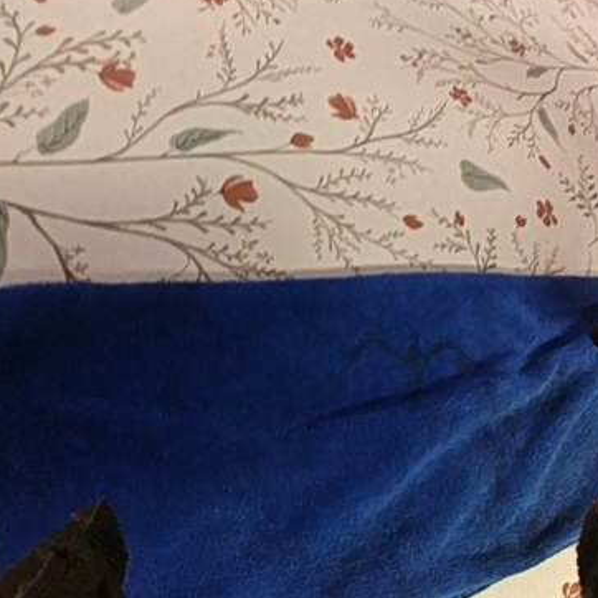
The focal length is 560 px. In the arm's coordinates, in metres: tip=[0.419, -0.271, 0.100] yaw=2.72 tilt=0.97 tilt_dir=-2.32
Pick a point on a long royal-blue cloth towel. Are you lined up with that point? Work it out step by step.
Long royal-blue cloth towel: pixel (324, 456)
Going straight down, the gripper lands at: (232, 527)
Gap right in the picture ~ 0.032 m
Gap up in the picture ~ 0.026 m
Picture right, in the arm's axes = (cos(yaw), sin(yaw)) = (cos(2.72), sin(2.72)) = (-0.912, 0.409)
Picture up, in the arm's axes = (-sin(yaw), cos(yaw)) = (-0.409, -0.912)
Move = gap right * picture right + gap up * picture up = 0.032 * (-0.912, 0.409) + 0.026 * (-0.409, -0.912) = (-0.040, -0.011) m
Goal = tip + move = (0.419, -0.271) + (-0.040, -0.011) = (0.379, -0.282) m
Length of the move = sqrt((-0.040)**2 + (-0.011)**2) = 0.041 m
Lined up (within 0.02 m)? 0.041 >= 0.02, so no
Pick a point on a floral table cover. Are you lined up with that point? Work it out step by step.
Floral table cover: pixel (129, 76)
Going straight down, the gripper lands at: (232, 527)
Gap right in the picture ~ -0.060 m
Gap up in the picture ~ 0.171 m
Picture right, in the arm's axes = (cos(yaw), sin(yaw)) = (cos(2.72), sin(2.72)) = (-0.912, 0.409)
Picture up, in the arm's axes = (-sin(yaw), cos(yaw)) = (-0.409, -0.912)
Move = gap right * picture right + gap up * picture up = -0.060 * (-0.912, 0.409) + 0.171 * (-0.409, -0.912) = (-0.015, -0.180) m
Goal = tip + move = (0.419, -0.271) + (-0.015, -0.180) = (0.404, -0.451) m
Length of the move = sqrt((-0.015)**2 + (-0.180)**2) = 0.181 m
Lined up (within 0.02 m)? 0.181 >= 0.02, so no
